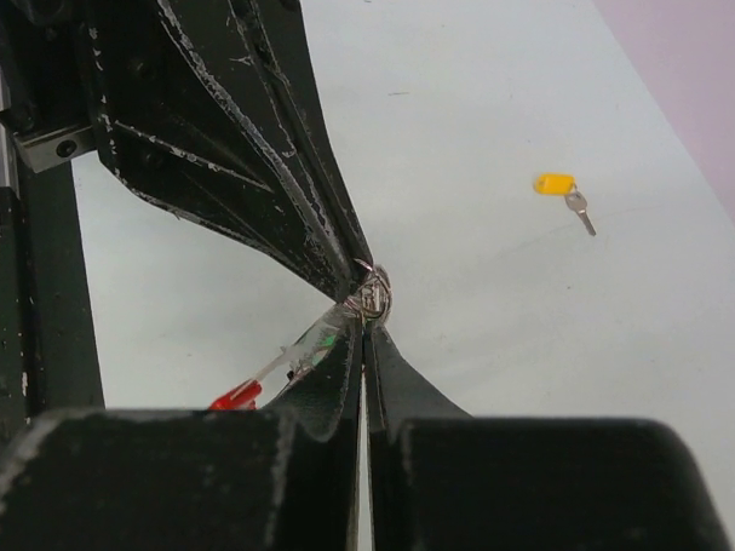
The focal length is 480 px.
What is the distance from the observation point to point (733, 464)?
43.2 centimetres

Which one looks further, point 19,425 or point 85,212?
point 85,212

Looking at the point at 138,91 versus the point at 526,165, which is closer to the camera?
the point at 138,91

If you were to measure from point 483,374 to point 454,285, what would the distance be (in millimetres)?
83

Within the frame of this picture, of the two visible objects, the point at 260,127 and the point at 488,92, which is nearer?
the point at 260,127

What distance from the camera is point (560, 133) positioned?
21.93 inches

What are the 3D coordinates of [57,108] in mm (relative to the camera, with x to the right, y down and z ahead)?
(-89, -48, 135)

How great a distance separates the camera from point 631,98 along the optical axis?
2.063 ft

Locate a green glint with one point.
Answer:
(326, 342)

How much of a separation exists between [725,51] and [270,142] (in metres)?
0.670

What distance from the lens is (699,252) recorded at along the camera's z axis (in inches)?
21.30

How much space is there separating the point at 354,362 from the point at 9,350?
1.011 ft

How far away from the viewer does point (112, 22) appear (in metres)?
0.116

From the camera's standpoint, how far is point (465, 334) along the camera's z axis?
0.412 metres

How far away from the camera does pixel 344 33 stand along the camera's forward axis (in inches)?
20.54

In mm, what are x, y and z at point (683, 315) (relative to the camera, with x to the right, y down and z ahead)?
(333, 42, 494)

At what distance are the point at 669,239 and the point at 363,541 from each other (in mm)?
554

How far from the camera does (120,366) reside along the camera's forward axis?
1.065ft
